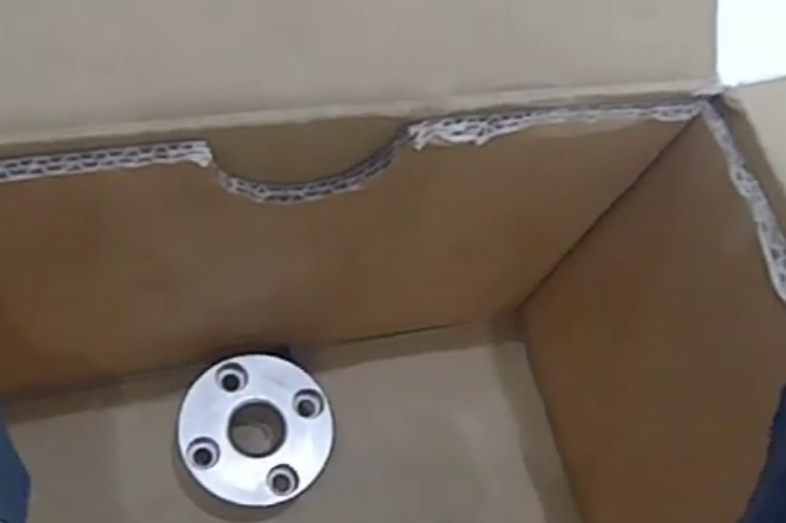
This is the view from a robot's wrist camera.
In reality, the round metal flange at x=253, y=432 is 5.6 cm wide.
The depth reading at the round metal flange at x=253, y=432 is 31.3 cm.
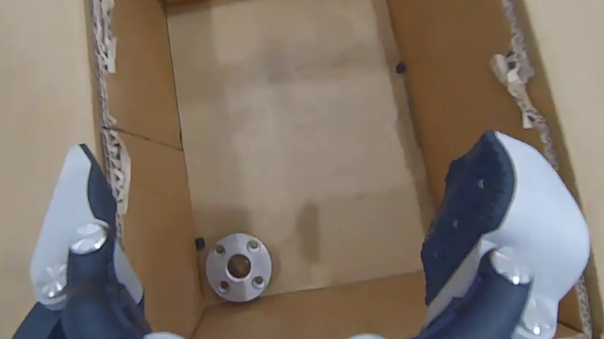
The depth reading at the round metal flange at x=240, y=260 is 31.3 cm.
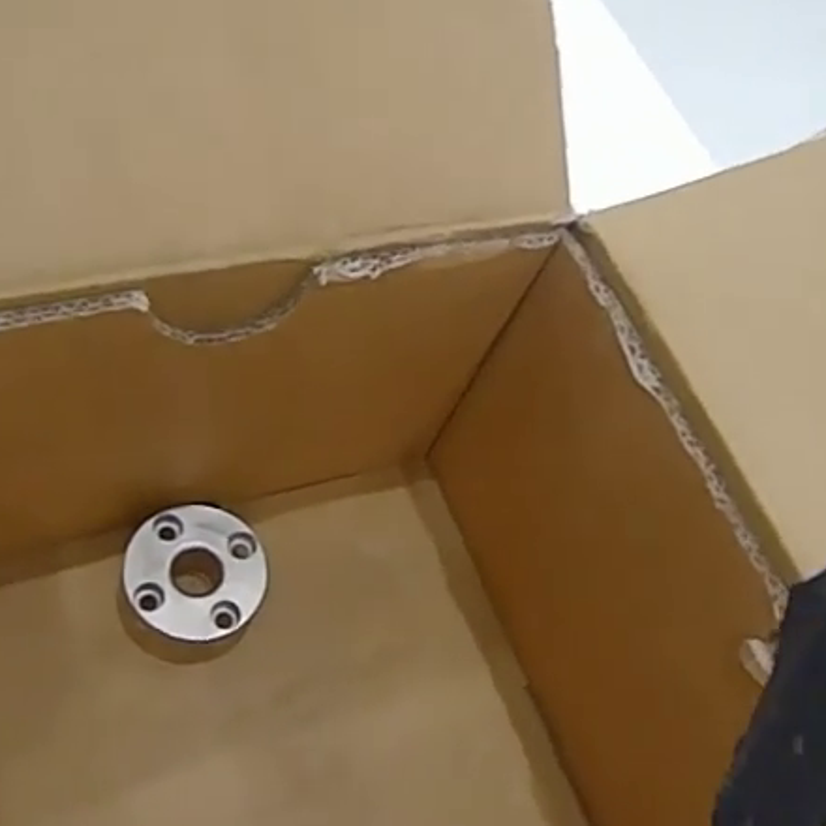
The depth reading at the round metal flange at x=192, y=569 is 37.2 cm.
